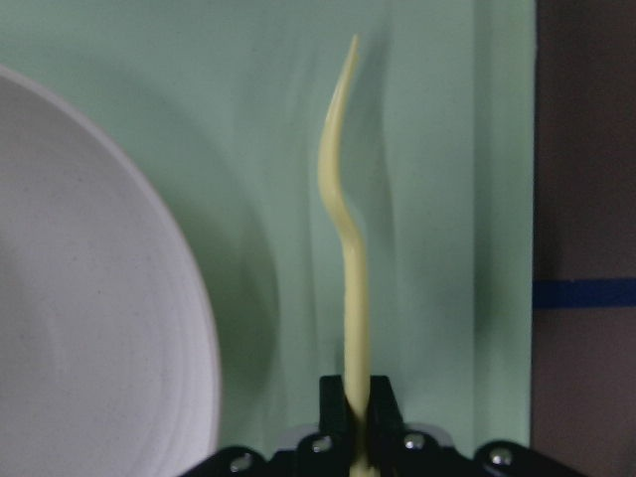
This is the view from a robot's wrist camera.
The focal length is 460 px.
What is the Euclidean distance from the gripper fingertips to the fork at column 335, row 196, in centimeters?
7.3 centimetres
